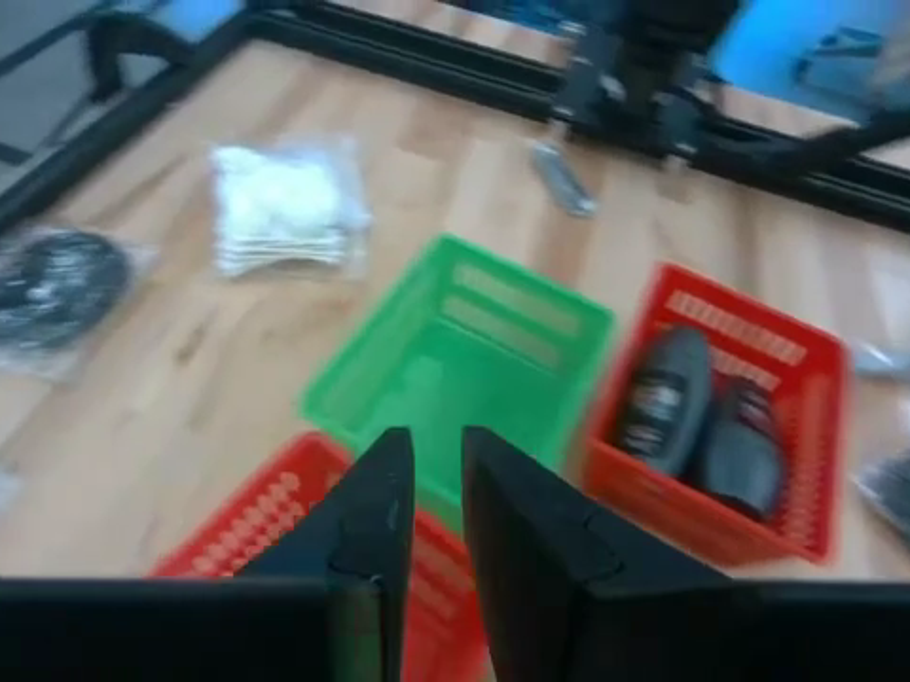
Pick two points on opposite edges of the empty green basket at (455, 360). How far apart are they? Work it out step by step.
Physical size ≈ 11.7 cm
Edge pixels: (382, 306), (564, 446)
Size in the image = sqrt((564 - 382)^2 + (446 - 306)^2) = 230 px
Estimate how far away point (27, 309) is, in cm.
35.0
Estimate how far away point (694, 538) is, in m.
0.31
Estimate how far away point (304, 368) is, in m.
0.36
